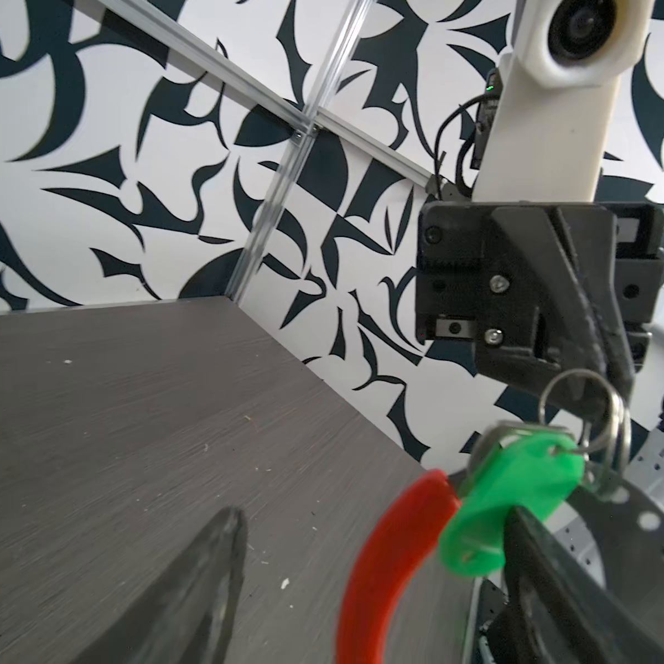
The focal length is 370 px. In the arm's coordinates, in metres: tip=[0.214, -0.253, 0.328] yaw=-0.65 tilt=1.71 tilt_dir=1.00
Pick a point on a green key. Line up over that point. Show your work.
Green key: at (525, 470)
Where the gripper would land: (367, 532)
Gap right in the picture ≈ 0.021 m
Gap up in the picture ≈ -0.005 m, after correcting for the viewing angle (in raw pixels, the point is above the landing spot)
Picture right, in the arm's axes = (cos(yaw), sin(yaw)) = (cos(-0.65), sin(-0.65)) = (0.796, -0.605)
Picture up, in the arm's axes = (-sin(yaw), cos(yaw)) = (0.605, 0.796)
Move = gap right × picture right + gap up × picture up = 0.021 × (0.796, -0.605) + (-0.005) × (0.605, 0.796) = (0.014, -0.017) m
Goal = tip + move = (0.214, -0.253) + (0.014, -0.017) = (0.228, -0.270) m
Length of the move = √(0.014² + (-0.017)²) = 0.022 m
Lined up to begin with (within 0.02 m)? 0.022 ≥ 0.02, so no
